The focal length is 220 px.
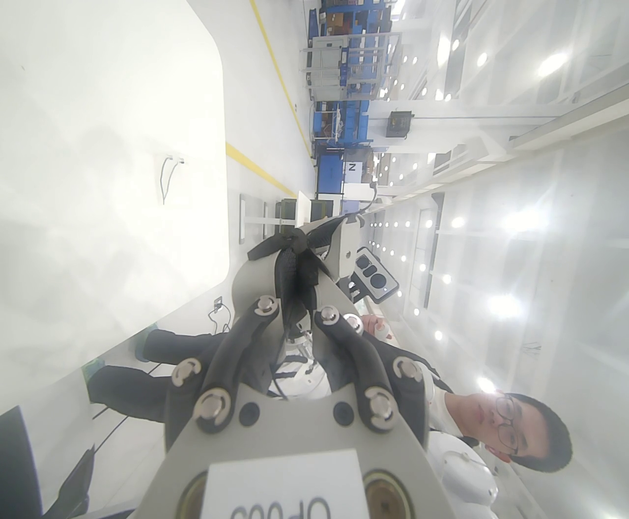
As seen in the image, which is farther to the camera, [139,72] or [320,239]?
[139,72]

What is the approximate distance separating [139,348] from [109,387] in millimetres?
353

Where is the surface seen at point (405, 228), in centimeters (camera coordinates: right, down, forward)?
(322.6, -92.4, 685.0)

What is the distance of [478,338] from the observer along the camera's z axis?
4360 millimetres

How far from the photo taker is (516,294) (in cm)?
391.3

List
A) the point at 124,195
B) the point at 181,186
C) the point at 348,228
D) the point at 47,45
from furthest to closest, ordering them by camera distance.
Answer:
the point at 181,186, the point at 124,195, the point at 47,45, the point at 348,228

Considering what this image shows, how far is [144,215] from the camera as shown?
0.367 m

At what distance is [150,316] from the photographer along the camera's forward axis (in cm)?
39.6

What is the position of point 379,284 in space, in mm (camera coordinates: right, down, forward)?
(91, 32, 261)

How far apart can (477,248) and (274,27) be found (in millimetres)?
5205

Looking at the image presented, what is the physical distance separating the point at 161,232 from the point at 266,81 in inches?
117.41

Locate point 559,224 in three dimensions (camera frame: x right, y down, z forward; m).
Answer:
(4.107, -0.533, 3.492)

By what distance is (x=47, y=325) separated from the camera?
0.251 m

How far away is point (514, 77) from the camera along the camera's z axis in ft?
12.997

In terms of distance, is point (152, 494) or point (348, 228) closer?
point (152, 494)

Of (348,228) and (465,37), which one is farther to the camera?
(465,37)

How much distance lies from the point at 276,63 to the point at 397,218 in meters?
5.466

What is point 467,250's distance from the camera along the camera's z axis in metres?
4.876

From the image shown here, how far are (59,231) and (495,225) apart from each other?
19.226 feet

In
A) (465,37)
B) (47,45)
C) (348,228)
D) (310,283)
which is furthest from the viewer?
(465,37)

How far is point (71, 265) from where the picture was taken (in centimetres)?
26.9

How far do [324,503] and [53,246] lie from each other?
14.15 inches

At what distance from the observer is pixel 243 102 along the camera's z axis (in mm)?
2090
